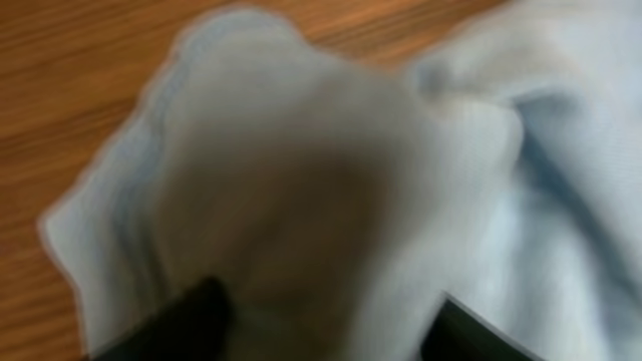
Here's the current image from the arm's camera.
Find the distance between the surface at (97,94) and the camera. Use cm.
In camera coordinates, the surface at (97,94) has a depth of 9.9 cm.

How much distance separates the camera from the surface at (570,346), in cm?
The z-distance from the camera to the surface at (570,346) is 10.0 cm.

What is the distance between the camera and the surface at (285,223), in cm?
The surface at (285,223) sits 9.7 cm from the camera.

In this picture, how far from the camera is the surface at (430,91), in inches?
The distance from the camera to the surface at (430,91) is 4.0 in.

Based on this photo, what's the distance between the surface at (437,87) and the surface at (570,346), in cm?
Between the surface at (437,87) and the surface at (570,346), the distance is 9.0 cm.

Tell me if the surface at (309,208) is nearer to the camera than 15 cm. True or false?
True

